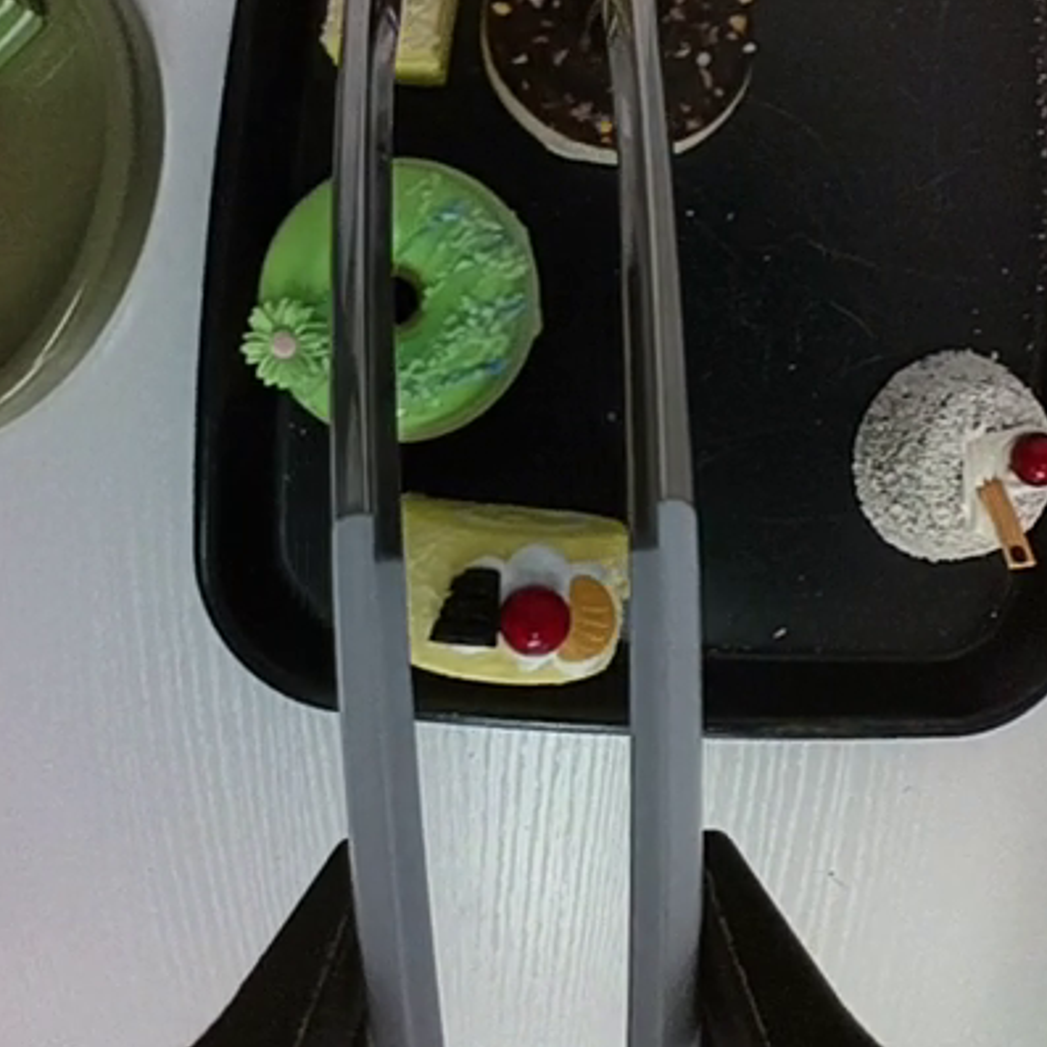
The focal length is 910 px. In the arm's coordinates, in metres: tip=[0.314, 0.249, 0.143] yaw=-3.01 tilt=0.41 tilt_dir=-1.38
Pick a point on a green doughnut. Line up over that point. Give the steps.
Green doughnut: at (462, 246)
Going straight down, the gripper lands at: (545, 656)
Gap right in the image ≈ -0.018 m
Gap up in the image ≈ 0.085 m
Image right, in the arm's axes = (cos(yaw), sin(yaw)) = (cos(-3.01), sin(-3.01)) = (-0.991, -0.131)
Image up, in the arm's axes = (-sin(yaw), cos(yaw)) = (0.131, -0.991)
Move = gap right * image right + gap up * image up = -0.018 * (-0.991, -0.131) + 0.085 * (0.131, -0.991) = (0.029, -0.082) m
New position = tip + move = (0.314, 0.249) + (0.029, -0.082) = (0.343, 0.167) m
Distance to move = sqrt(0.029^2 + (-0.082)^2) = 0.087 m
Lined up to begin with (within 0.02 m)? 0.087 >= 0.02, so no
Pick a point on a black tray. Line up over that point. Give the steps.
Black tray: at (913, 191)
Going straight down, the gripper lands at: (545, 656)
Gap right in the image ≈ 0.102 m
Gap up in the image ≈ 0.107 m
Image right, in the arm's axes = (cos(yaw), sin(yaw)) = (cos(-3.01), sin(-3.01)) = (-0.991, -0.131)
Image up, in the arm's axes = (-sin(yaw), cos(yaw)) = (0.131, -0.991)
Move = gap right * image right + gap up * image up = 0.102 * (-0.991, -0.131) + 0.107 * (0.131, -0.991) = (-0.087, -0.119) m
New position = tip + move = (0.314, 0.249) + (-0.087, -0.119) = (0.227, 0.130) m
Distance to move = sqrt((-0.087)^2 + (-0.119)^2) = 0.147 m
Lined up to begin with (within 0.02 m)? 0.147 >= 0.02, so no
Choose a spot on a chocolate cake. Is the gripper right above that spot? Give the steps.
Chocolate cake: at (544, 35)
Going straight down, the gripper lands at: (545, 656)
Gap right in the image ≈ 0.001 m
Gap up in the image ≈ 0.136 m
Image right, in the arm's axes = (cos(yaw), sin(yaw)) = (cos(-3.01), sin(-3.01)) = (-0.991, -0.131)
Image up, in the arm's axes = (-sin(yaw), cos(yaw)) = (0.131, -0.991)
Move = gap right * image right + gap up * image up = 0.001 * (-0.991, -0.131) + 0.136 * (0.131, -0.991) = (0.017, -0.135) m
New position = tip + move = (0.314, 0.249) + (0.017, -0.135) = (0.331, 0.114) m
Distance to move = sqrt(0.017^2 + (-0.135)^2) = 0.136 m
Lined up (within 0.02 m)? 0.136 >= 0.02, so no
